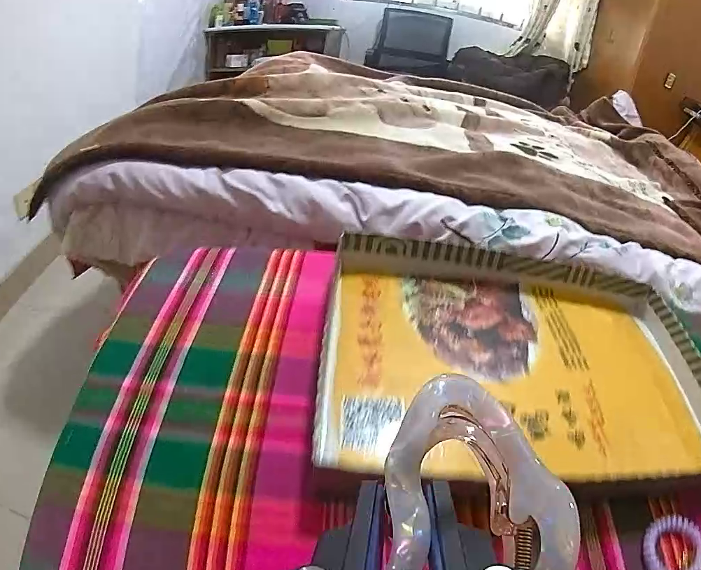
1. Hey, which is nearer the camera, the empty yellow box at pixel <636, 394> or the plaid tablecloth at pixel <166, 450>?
plaid tablecloth
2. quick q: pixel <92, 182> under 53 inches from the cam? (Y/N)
Y
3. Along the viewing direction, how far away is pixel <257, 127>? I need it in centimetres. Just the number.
81.0
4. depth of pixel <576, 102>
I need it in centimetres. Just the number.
224.6
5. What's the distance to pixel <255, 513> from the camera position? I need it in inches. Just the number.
7.8
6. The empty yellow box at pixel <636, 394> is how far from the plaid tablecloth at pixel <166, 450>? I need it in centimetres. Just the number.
35.1
